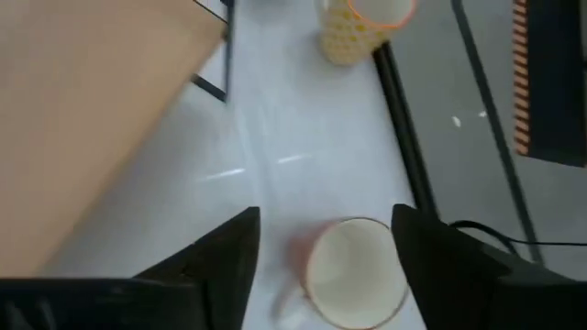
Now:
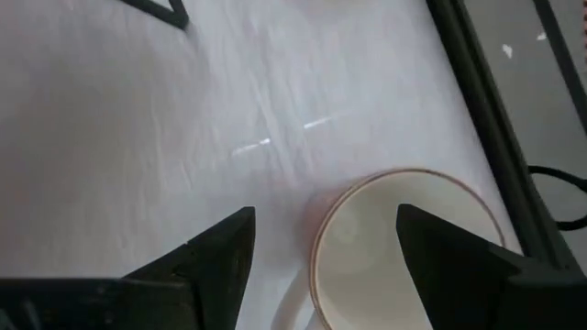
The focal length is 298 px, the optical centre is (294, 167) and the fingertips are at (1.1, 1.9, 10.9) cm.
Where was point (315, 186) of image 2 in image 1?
[298, 221]
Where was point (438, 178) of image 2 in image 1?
[386, 229]
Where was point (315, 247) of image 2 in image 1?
[306, 261]
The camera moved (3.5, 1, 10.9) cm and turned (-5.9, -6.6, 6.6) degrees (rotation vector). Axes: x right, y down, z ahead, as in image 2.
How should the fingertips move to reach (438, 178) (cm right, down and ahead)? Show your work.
Same point in image 1: (386, 229)
Lens distortion: too large to triangulate
Depth by eye ≈ 13.3 cm
Right of the camera = (x - centre x) × depth / focal length = (438 - 294) × 13.3 / 298 = 6.4 cm
Down from the camera = (y - centre y) × depth / focal length = (178 - 167) × 13.3 / 298 = 0.5 cm
From the fingertips = (right, down, depth) - fingertips = (6.4, 0.5, 13.3) - (1.1, 1.9, 10.9) = (5.3, -1.4, 2.4) cm
Between the fingers? no
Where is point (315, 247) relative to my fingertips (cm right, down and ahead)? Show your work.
Same point in image 1: (306, 261)
Lens distortion: small
Corrected for the turn = (306, 261) rotated by (5.9, 6.6, -6.6) degrees = (349, 225)
Shift in x = 349 - 315 = 34 px
Pixels from centre = 349 - 294 = 55 px
Depth = (focal length × move right - pixels from centre × move ahead) / shift = (298 × 3.5 - 55 × 10.9) / 34 = (1043 - 599.5) / 34 = 443.5 / 34 = 13.0 cm
Right of the camera = (x - centre x) × depth / focal length = (315 - 294) × 13.0 / 298 = 0.9 cm
Down from the camera = (y - centre y) × depth / focal length = (247 - 167) × 13.0 / 298 = 3.5 cm
From the fingertips = (right, down, depth) - fingertips = (0.9, 3.5, 13.0) - (1.1, 1.9, 10.9) = (-0.2, 1.6, 2.1) cm
Between the fingers? no
